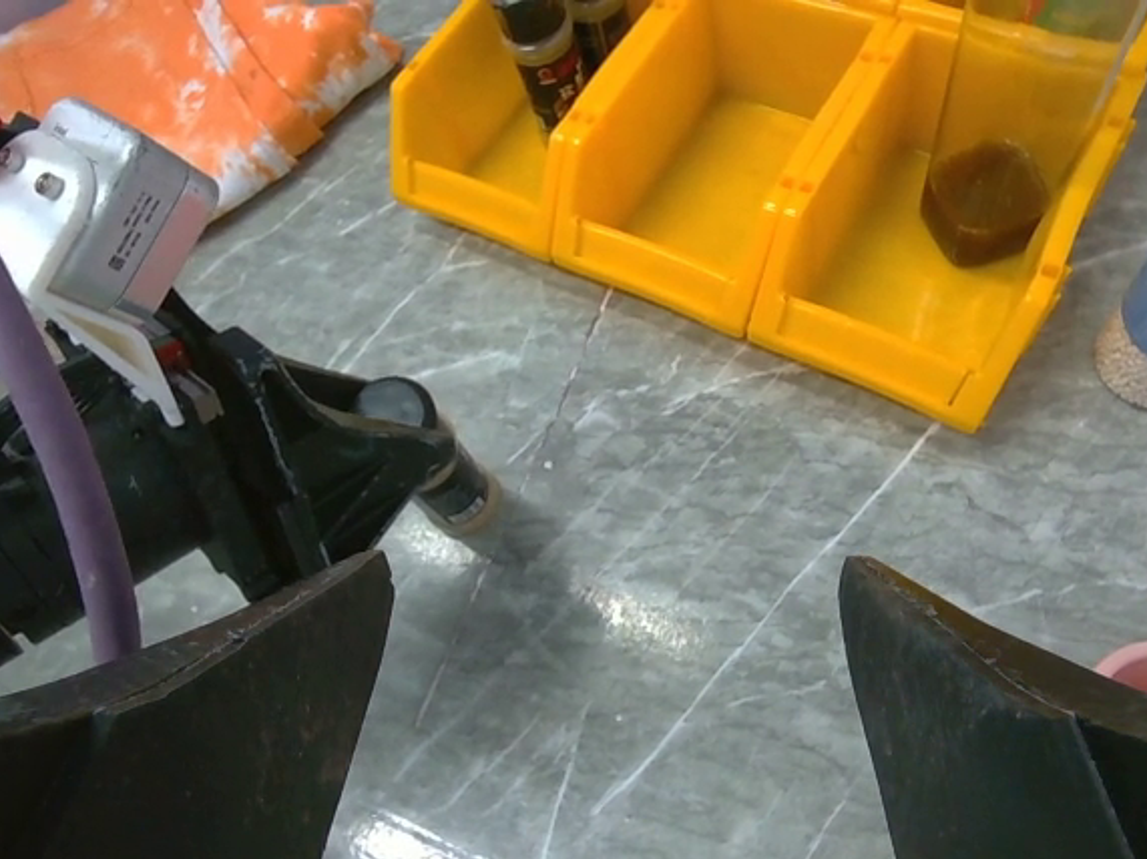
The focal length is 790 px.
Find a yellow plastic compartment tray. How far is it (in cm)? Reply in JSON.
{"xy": [860, 300], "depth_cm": 42.7}
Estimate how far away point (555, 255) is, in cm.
43.6
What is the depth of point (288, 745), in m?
0.109
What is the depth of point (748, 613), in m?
0.375
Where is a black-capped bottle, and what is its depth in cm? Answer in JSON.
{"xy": [539, 41], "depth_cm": 43.0}
